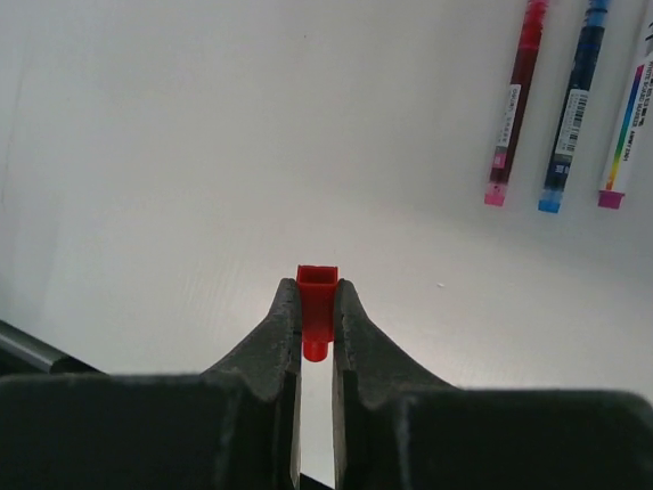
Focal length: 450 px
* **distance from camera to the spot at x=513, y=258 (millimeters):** 226
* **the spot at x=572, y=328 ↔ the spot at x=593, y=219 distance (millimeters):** 55
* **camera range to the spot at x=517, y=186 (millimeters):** 222
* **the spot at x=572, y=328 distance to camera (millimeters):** 222
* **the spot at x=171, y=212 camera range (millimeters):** 286
